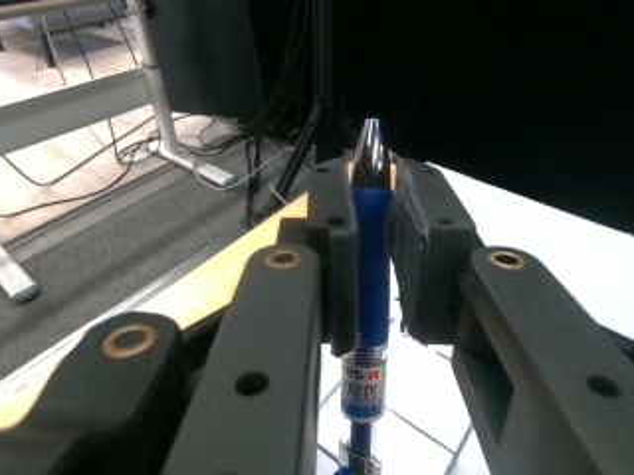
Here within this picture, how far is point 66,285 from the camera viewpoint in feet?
4.258

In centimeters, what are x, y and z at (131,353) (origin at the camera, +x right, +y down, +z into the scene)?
(-2.6, 1.7, 6.3)

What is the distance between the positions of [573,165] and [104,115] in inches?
60.09

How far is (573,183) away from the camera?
106.1 cm

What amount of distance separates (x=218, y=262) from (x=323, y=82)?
109.7 cm

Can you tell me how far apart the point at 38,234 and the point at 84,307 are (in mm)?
432

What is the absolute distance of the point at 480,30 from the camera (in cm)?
103.2

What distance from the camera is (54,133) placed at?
1480 mm

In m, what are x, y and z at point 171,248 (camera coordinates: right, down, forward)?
(-0.471, 0.036, 1.426)

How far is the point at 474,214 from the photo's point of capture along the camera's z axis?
474 mm

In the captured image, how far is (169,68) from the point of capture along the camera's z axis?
1.802 metres

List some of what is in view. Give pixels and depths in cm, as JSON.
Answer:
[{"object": "blue pen", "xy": [371, 268], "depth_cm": 10.7}]

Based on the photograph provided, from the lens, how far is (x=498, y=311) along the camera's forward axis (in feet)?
0.217

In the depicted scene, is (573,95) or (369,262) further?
(573,95)

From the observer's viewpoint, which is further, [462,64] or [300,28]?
[300,28]

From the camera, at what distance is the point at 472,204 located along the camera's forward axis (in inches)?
19.19

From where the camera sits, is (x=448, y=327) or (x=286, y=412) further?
(x=448, y=327)

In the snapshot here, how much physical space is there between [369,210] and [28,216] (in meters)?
1.786
